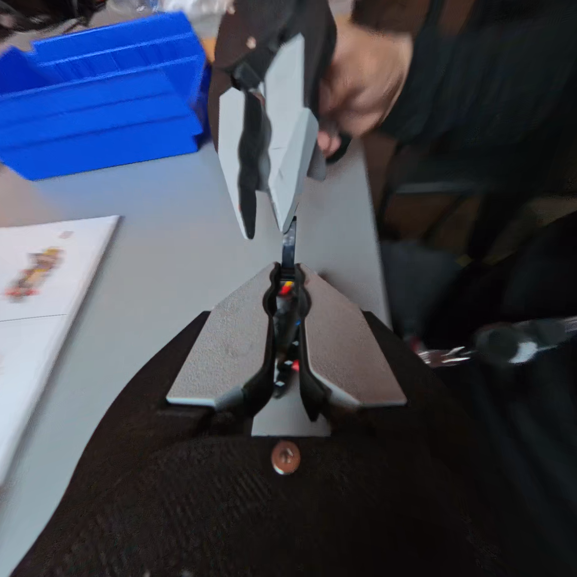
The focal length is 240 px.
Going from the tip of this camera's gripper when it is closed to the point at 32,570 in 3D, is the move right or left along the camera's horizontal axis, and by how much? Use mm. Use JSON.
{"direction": "left", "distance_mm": 42}

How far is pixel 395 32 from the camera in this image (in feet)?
6.571

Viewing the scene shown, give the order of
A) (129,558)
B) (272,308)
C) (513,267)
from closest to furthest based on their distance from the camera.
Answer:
(129,558) → (272,308) → (513,267)

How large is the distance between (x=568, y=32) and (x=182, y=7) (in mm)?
543

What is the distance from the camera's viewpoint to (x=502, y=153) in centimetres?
28.4

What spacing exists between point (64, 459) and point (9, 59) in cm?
57.5

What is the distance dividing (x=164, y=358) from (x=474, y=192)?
0.359m

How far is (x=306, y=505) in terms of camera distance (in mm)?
43

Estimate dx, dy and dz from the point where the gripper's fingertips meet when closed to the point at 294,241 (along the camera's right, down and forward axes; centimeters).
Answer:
(0.4, -1.4, -0.1)

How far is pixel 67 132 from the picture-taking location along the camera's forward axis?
31.1 centimetres

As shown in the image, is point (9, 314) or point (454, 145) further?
point (454, 145)

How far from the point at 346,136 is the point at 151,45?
40.4 cm

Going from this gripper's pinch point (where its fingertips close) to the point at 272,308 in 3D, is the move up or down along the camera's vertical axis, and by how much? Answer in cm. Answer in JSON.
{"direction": "down", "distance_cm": 2.4}

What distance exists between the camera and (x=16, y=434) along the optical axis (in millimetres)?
178

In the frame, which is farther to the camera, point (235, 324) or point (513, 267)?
point (513, 267)

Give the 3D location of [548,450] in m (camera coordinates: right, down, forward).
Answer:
(0.157, 0.098, 0.146)

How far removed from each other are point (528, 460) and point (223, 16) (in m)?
0.354

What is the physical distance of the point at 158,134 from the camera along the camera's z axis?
1.071 ft

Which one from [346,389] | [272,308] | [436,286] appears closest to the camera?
[346,389]

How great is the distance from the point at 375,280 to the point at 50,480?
0.284 m

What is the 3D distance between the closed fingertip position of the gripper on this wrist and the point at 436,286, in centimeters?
26.0

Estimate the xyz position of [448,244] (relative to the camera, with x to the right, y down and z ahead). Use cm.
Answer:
(68.6, -18.7, 103.8)

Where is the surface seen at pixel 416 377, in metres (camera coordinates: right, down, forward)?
(0.037, 0.026, 0.071)

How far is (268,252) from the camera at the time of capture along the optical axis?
24.9 cm

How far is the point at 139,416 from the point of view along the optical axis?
0.198 feet

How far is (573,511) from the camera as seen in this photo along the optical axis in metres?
0.136

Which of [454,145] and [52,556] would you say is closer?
[52,556]
